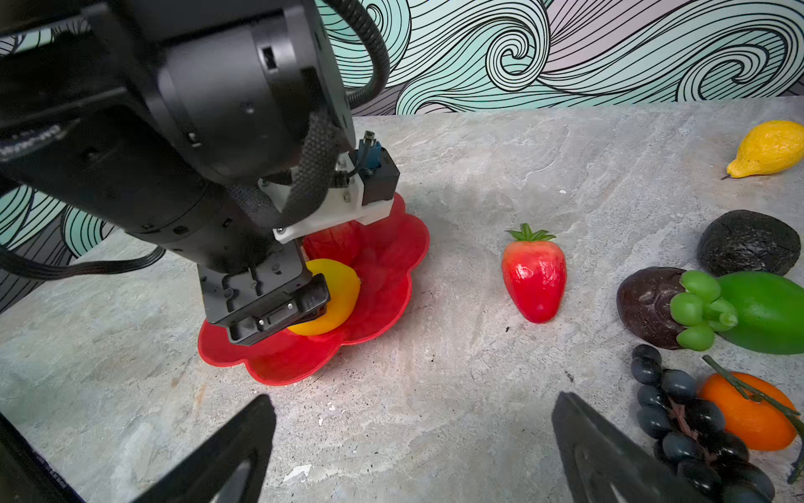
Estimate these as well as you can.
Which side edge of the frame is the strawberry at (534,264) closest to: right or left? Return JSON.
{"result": "right"}
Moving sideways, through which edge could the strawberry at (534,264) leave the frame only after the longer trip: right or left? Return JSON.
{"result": "left"}
